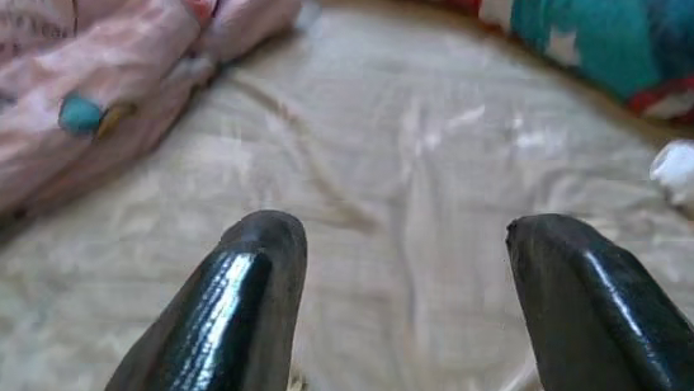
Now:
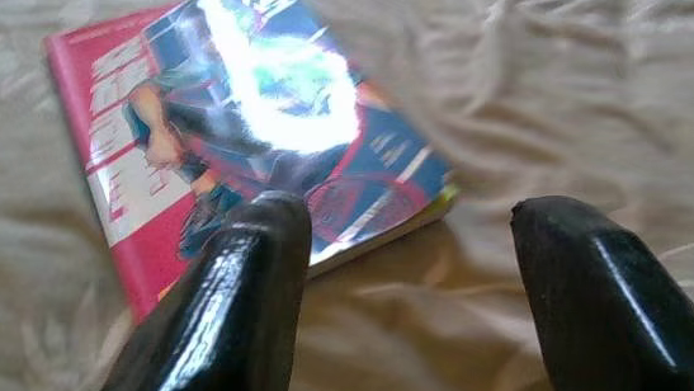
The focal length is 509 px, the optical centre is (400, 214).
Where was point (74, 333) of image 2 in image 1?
out of view
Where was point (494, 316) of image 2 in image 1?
out of view
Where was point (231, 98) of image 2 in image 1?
out of view
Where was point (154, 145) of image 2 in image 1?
out of view
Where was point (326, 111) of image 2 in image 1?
out of view
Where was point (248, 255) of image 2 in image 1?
on the gripper
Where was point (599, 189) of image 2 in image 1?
out of view
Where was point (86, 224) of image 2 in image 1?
out of view
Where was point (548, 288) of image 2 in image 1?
on the gripper
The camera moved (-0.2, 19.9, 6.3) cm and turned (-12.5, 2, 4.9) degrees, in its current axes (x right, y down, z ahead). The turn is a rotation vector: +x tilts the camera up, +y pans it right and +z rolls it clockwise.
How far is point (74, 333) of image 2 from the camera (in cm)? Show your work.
In image 1: out of view, so can't triangulate
Estimated depth ≈ 20.6 cm
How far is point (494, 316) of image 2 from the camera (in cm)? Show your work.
In image 1: out of view, so can't triangulate
Estimated depth ≈ 22.3 cm
